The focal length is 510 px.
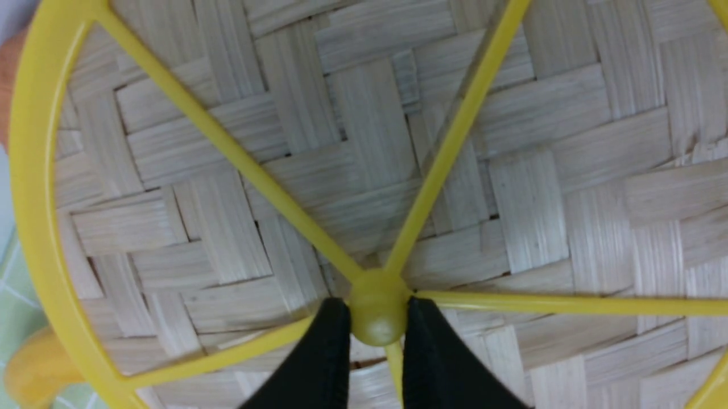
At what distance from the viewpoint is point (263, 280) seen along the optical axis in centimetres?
13.6

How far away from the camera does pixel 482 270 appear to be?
0.133m

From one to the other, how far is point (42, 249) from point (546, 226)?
5.39 inches

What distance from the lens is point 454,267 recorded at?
0.438ft

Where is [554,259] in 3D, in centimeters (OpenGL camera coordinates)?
(4.8, -1.2, -13.0)

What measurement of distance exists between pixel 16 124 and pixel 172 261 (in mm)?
53

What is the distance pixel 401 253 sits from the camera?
130mm

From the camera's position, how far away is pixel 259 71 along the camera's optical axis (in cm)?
12.1

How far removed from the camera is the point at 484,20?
0.370 feet

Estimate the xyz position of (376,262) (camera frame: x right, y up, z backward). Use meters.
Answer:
(0.003, -0.013, -0.132)

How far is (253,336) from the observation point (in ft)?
0.462

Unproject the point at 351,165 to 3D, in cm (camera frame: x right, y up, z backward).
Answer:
(-0.4, 1.1, -12.7)

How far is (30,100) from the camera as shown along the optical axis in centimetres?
13.1

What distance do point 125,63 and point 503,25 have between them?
0.294 feet

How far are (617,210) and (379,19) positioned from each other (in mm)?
72

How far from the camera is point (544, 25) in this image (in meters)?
0.113

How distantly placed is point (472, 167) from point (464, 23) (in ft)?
0.110

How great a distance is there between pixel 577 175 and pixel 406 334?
0.056m
